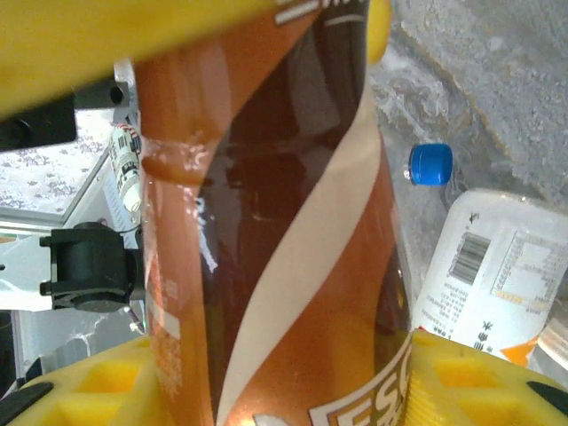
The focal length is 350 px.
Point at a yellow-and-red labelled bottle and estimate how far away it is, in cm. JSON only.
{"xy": [277, 299], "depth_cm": 5.1}
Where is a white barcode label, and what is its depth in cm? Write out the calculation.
Position in the image: (474, 246)
Endpoints: (460, 280), (478, 235)
Span in pixels = √((478 − 460)² + (280 − 235)²) = 48 px
Physical span ≈ 2.7 cm
Depth = focal length × physical span ÷ span in pixels = 350 × 2.7 ÷ 48 = 19.7 cm
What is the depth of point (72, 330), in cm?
58.9
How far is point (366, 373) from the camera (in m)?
0.06
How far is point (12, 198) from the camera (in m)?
0.61
